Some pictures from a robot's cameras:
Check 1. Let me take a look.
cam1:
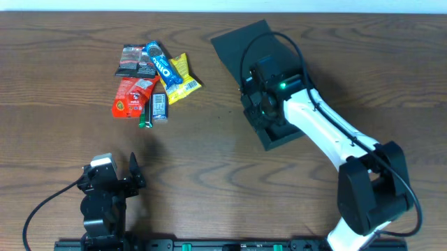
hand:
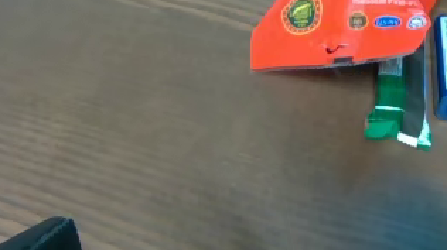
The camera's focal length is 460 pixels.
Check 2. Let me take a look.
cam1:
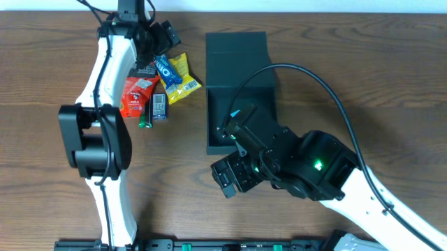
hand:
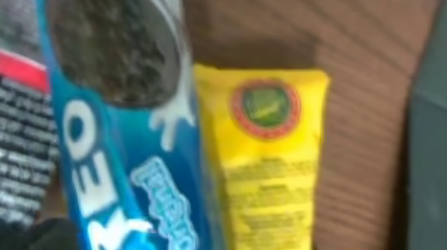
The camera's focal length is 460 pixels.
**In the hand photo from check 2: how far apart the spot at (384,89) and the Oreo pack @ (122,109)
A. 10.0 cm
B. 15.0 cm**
B

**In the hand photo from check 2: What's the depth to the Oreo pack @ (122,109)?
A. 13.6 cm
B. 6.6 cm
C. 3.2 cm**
A

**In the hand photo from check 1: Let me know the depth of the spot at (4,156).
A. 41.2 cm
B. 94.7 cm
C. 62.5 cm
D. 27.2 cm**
D

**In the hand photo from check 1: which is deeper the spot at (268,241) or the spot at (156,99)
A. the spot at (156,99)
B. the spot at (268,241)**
A

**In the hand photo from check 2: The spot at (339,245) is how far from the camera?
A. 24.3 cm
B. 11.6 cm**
A

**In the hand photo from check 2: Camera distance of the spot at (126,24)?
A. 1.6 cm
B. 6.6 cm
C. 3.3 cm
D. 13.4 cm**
D

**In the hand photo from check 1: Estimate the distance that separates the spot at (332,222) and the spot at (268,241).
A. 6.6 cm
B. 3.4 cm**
B

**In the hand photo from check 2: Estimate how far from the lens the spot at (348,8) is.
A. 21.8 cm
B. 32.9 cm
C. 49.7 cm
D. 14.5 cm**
A

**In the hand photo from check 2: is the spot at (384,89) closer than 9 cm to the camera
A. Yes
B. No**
B

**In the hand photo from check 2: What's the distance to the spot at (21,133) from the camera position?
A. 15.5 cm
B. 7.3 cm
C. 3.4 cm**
A

